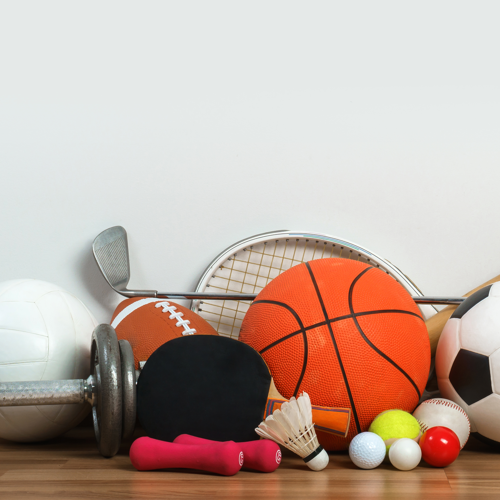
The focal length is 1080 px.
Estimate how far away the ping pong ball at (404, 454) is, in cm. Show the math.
Endpoints: (388, 454), (421, 454)
Real size ≈ 3.8 cm
Size in the image = 421 - 388 = 33 px
Distance from the camera = focal length × real size / size in the image = 1080 × 3.8 / 33 = 124.4 cm
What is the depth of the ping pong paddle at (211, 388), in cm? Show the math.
Endpoints: (137, 383), (271, 383)
Real size ≈ 16.1 cm
Size in the image = 271 - 137 = 134 px
Distance from the camera = focal length × real size / size in the image = 1080 × 16.1 / 134 = 129.8 cm
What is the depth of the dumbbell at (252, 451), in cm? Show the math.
Endpoints: (177, 436), (280, 463)
Real size ≈ 12.2 cm
Size in the image = √((280 - 177)² + (463 - 436)²) = 106 px
Distance from the camera = focal length × real size / size in the image = 1080 × 12.2 / 106 = 124.3 cm
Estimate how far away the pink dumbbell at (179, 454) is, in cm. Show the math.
Endpoints: (129, 453), (243, 459)
Real size ≈ 13.2 cm
Size in the image = √((243 - 129)² + (459 - 453)²) = 114 px
Distance from the camera = focal length × real size / size in the image = 1080 × 13.2 / 114 = 125.1 cm
